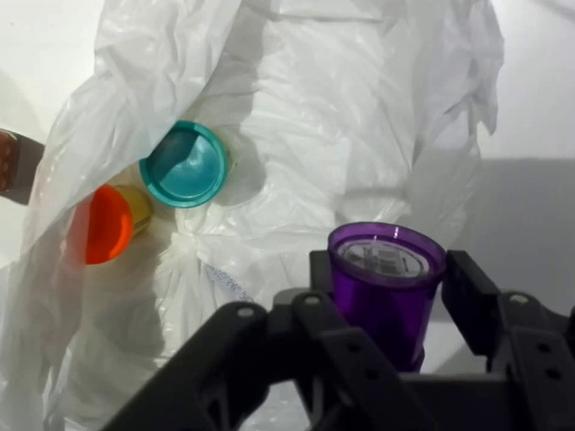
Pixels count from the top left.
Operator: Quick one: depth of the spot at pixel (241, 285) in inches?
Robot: 12.7 inches
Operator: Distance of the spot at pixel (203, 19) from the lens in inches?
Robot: 9.6 inches
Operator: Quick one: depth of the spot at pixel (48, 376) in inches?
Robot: 9.6 inches
